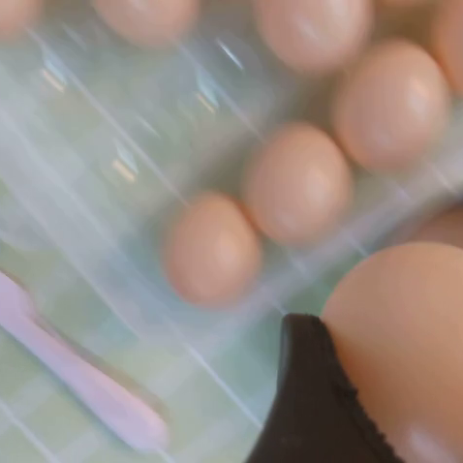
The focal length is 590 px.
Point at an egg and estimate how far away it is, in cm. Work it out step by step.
Pixel: (297, 191)
Edges: (258, 226), (337, 146)
Span in the image = √((337 − 258)² + (226 − 146)²) = 112 px
Physical span ≈ 4.6 cm
Distance from the camera = focal length × physical span ÷ span in the image = 590 × 4.6 ÷ 112 = 24.2 cm
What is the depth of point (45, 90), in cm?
28.8
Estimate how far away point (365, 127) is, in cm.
23.6
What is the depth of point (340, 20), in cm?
22.7
